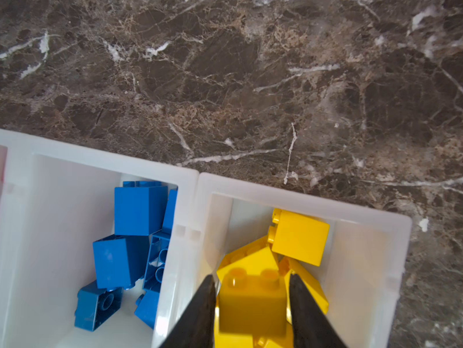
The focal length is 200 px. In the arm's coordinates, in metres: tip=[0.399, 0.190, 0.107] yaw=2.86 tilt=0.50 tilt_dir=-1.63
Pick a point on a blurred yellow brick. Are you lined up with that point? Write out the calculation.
Blurred yellow brick: at (251, 309)
Going straight down, the gripper lands at: (249, 285)
Error right in the image: about 0.003 m
Error up in the image: about -0.003 m
Image right, in the arm's axes = (cos(yaw), sin(yaw)) = (cos(2.86), sin(2.86)) = (-0.961, 0.278)
Image up, in the arm's axes = (-sin(yaw), cos(yaw)) = (-0.278, -0.961)
Move = error right * image right + error up * image up = 0.003 * (-0.961, 0.278) + (-0.003) * (-0.278, -0.961) = (-0.002, 0.004) m
New position = tip + move = (0.399, 0.190) + (-0.002, 0.004) = (0.397, 0.194) m
Length of the move = sqrt((-0.002)^2 + 0.004^2) = 0.004 m
Lined up (within 0.02 m)? 0.004 < 0.02, so yes
